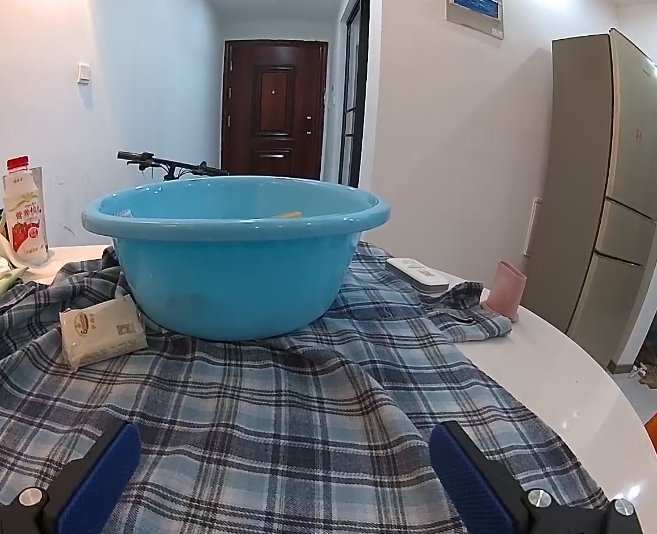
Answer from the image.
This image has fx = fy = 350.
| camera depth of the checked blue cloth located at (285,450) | 194 millimetres. |
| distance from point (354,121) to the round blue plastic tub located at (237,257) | 2565 millimetres. |
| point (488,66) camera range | 1392 millimetres. |
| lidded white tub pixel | Not in the image. |
